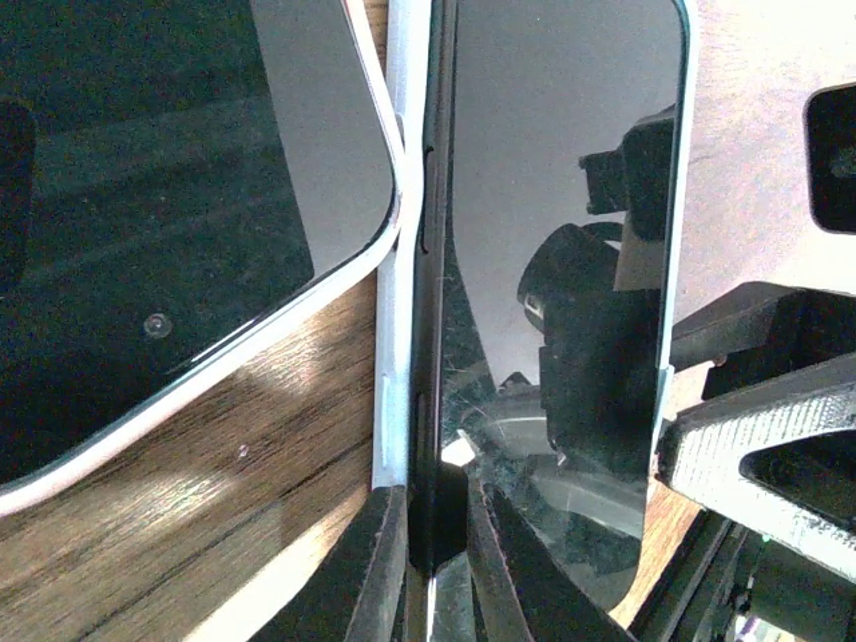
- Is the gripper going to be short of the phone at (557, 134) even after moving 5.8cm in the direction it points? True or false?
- false
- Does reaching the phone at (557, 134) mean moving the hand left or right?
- right
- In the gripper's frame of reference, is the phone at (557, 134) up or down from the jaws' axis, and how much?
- up: 6.2cm
